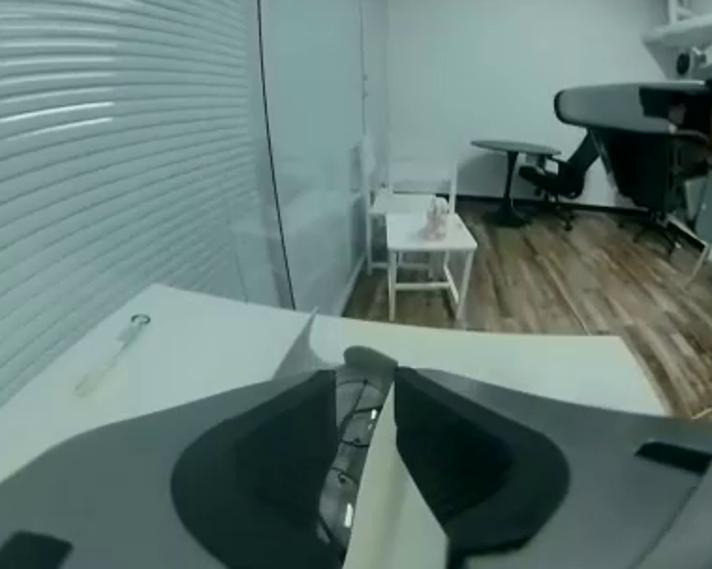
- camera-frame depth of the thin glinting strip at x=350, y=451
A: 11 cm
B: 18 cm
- B: 18 cm
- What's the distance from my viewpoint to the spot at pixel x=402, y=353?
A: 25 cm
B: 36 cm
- A: 25 cm
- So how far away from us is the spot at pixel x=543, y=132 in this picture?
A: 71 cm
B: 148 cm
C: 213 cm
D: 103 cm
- C: 213 cm
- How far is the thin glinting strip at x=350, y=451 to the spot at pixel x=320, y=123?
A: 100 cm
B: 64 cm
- A: 100 cm
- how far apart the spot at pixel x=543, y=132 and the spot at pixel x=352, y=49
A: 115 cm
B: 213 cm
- B: 213 cm
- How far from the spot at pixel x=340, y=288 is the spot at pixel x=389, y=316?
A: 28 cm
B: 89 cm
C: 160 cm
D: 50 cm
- A: 28 cm
